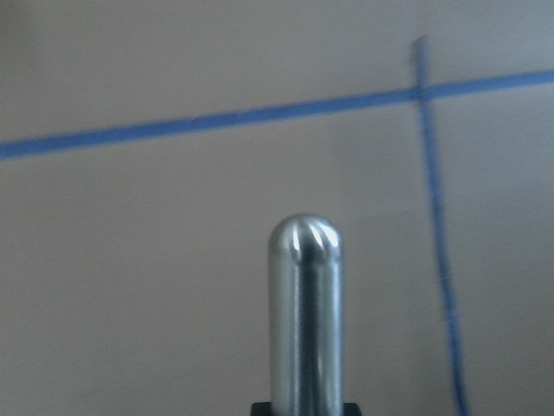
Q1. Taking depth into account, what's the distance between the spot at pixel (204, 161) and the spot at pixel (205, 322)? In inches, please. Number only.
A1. 4.2

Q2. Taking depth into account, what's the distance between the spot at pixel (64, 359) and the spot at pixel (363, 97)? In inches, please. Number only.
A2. 10.4

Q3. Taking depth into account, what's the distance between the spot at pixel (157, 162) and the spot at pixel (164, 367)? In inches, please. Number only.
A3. 5.2

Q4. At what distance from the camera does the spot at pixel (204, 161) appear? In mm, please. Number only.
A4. 268

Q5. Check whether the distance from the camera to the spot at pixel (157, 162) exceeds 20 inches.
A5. Nope

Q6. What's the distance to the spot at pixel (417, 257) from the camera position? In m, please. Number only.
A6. 0.299

